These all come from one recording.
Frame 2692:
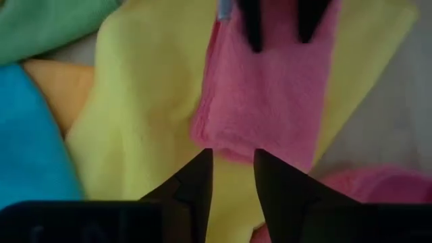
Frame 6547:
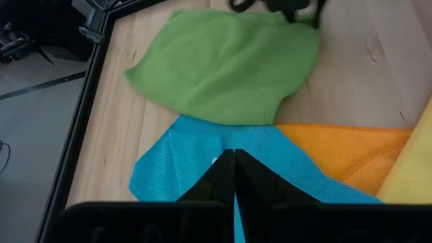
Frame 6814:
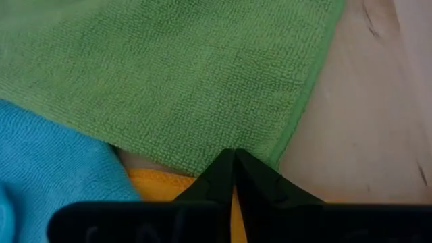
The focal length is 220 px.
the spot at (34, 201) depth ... 116 mm.
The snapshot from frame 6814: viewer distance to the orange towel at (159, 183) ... 105 mm.
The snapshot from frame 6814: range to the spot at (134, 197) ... 103 mm.
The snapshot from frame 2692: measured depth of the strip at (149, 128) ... 149 mm.
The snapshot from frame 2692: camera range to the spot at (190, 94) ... 167 mm.
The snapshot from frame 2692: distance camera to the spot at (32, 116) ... 174 mm.
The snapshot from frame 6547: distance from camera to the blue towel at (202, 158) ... 281 mm.
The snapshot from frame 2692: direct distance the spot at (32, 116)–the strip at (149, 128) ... 107 mm.
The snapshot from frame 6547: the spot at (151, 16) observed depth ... 466 mm.
